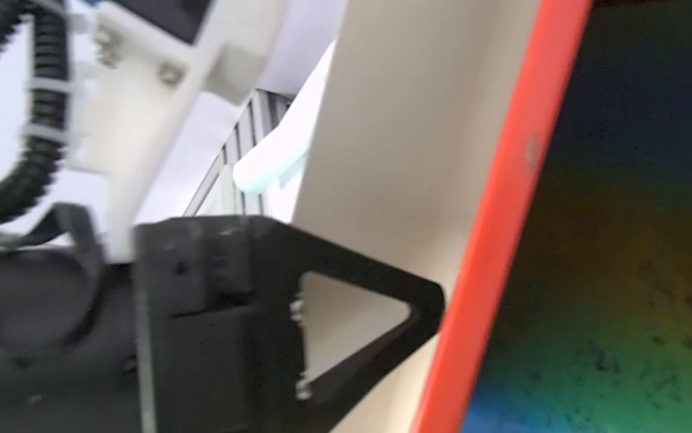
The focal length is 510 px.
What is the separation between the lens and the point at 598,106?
0.564ft

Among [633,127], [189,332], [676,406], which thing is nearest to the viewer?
[189,332]

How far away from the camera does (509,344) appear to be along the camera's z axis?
183mm

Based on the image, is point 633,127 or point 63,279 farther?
point 633,127

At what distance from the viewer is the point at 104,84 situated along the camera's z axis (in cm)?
15.0

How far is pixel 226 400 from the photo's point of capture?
11.3 centimetres

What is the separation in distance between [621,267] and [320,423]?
4.02 inches

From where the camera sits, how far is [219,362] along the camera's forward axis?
0.113 m

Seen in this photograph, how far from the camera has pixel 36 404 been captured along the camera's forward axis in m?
0.120

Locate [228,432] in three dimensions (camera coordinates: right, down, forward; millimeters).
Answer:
(-26, 45, 113)

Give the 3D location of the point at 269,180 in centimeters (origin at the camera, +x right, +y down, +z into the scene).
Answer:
(-5.3, -2.3, 36.3)

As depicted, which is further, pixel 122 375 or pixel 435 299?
pixel 435 299

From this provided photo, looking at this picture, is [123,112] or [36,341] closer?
[36,341]

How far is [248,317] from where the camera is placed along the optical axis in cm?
12.3

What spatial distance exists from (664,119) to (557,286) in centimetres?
5.9

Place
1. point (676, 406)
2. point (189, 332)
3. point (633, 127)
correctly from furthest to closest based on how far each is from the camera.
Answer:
1. point (633, 127)
2. point (676, 406)
3. point (189, 332)

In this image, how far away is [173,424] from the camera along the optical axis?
107mm

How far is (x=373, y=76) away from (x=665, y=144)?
93 millimetres

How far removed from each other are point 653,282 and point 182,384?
5.20 inches

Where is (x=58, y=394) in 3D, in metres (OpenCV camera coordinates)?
(-0.068, 0.040, 0.121)

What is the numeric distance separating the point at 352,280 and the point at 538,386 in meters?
0.079

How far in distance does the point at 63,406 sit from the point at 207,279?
0.149 feet

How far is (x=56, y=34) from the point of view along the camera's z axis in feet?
0.480
